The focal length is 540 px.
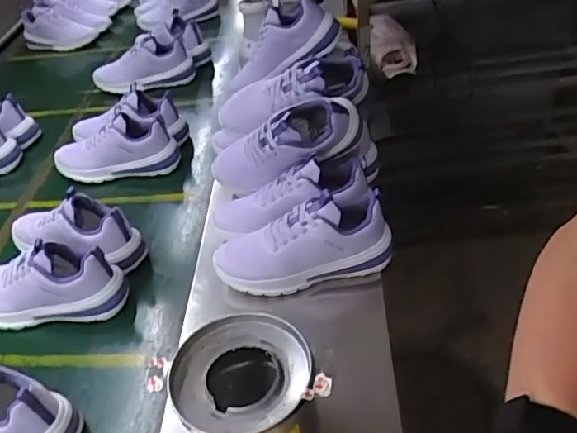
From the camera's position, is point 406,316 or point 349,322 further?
point 406,316

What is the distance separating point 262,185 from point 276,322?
29.2 centimetres

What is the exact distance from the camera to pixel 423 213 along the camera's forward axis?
1.615 meters

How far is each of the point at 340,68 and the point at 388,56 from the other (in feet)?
1.756

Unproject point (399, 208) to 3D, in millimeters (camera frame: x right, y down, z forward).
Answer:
(327, -23, 1600)

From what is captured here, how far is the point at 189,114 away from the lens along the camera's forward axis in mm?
1172

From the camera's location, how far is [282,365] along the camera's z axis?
0.543 metres

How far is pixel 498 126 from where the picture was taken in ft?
5.120

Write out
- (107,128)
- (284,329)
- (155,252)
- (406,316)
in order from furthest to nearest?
(406,316) → (107,128) → (155,252) → (284,329)

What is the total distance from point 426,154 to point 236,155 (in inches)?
33.92

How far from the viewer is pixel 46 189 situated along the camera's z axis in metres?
1.050

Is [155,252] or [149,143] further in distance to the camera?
[149,143]

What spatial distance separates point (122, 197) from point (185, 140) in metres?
0.182

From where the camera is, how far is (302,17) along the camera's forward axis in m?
0.957

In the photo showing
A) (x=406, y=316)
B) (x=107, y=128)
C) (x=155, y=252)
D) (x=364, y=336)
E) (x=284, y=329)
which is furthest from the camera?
(x=406, y=316)

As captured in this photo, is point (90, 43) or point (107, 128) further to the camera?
point (90, 43)

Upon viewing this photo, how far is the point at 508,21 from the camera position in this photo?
1476 mm

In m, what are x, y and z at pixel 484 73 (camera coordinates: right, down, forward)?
(0.517, -0.375, 1.427)

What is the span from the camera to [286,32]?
957 mm

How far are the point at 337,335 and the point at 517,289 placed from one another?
37.71 inches

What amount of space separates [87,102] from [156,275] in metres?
0.646

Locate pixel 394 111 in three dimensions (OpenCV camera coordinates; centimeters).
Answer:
(26.8, -26.5, 136.1)

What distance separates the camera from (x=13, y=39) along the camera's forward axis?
59.89 inches
